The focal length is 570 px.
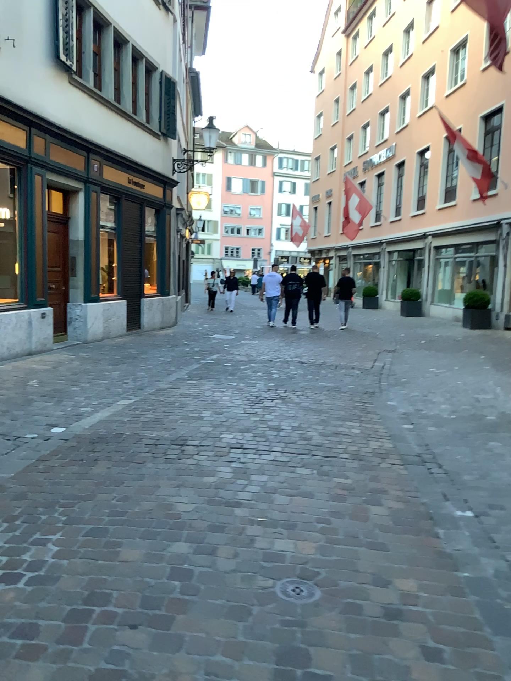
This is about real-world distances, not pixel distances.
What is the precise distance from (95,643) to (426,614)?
1.25 meters

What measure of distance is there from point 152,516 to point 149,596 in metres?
0.74

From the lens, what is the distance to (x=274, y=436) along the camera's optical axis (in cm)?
451

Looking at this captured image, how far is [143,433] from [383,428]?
203 cm

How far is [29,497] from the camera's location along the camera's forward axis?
319cm

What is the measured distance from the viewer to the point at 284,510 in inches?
121

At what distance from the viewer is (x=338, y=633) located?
2.04m

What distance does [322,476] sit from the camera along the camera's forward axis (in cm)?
365

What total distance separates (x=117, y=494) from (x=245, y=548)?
95 centimetres

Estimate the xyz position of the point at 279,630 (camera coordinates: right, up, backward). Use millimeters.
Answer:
(89, -1065, -2023)

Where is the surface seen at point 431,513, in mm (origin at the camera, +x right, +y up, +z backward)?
(993, -1015, -3178)

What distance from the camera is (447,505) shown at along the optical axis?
3.30 meters

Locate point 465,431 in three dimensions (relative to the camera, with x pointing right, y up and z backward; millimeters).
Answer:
(1840, -853, -4922)

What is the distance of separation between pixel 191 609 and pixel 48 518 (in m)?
1.13

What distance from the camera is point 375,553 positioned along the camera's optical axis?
268 centimetres

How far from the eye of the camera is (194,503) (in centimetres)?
313

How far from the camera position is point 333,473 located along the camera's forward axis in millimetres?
3715
